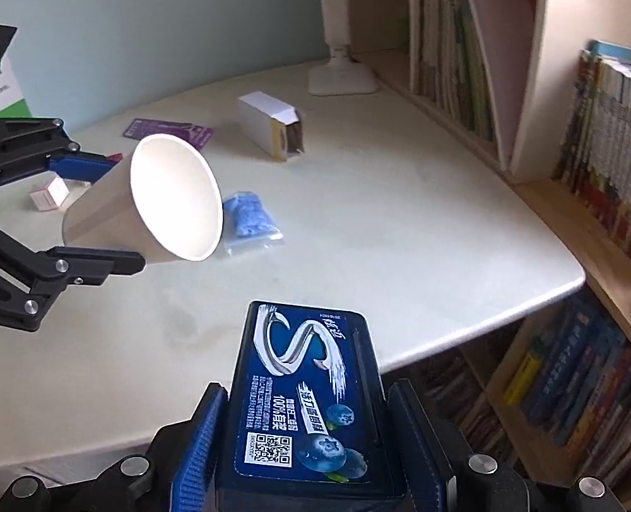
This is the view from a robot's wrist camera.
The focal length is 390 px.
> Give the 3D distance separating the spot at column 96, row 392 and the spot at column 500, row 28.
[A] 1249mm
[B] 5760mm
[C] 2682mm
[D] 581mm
D
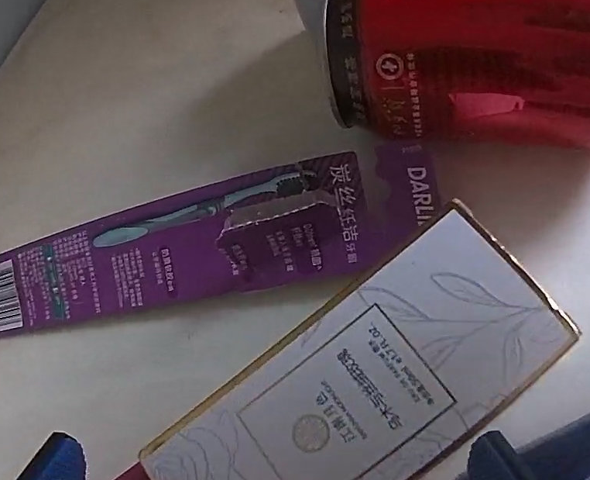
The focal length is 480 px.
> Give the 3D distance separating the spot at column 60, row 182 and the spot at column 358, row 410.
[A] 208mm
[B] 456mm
A
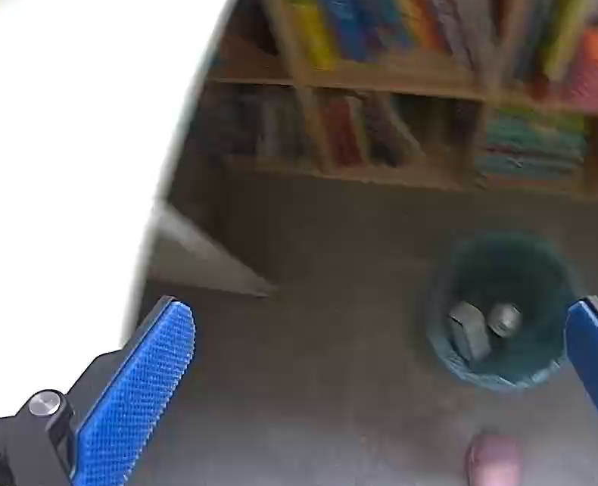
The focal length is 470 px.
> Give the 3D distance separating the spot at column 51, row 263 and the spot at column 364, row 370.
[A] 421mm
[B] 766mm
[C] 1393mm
B
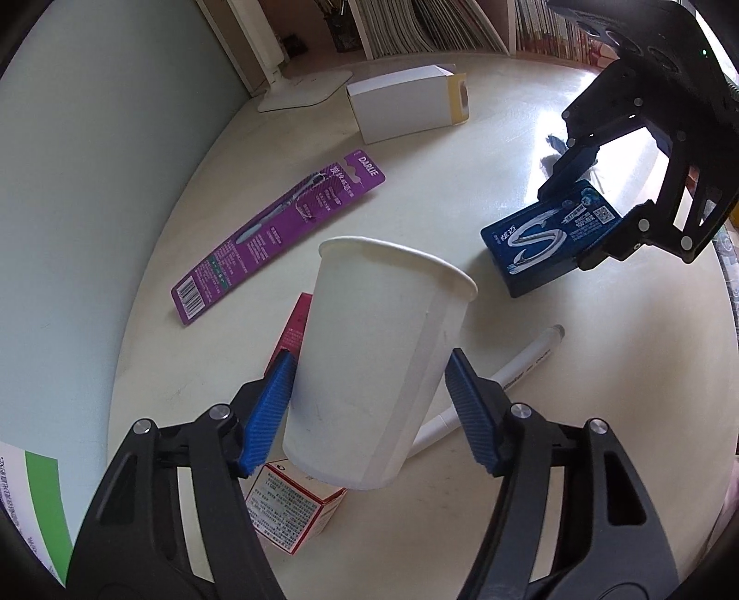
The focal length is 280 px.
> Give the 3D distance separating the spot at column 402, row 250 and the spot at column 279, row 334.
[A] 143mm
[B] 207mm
A
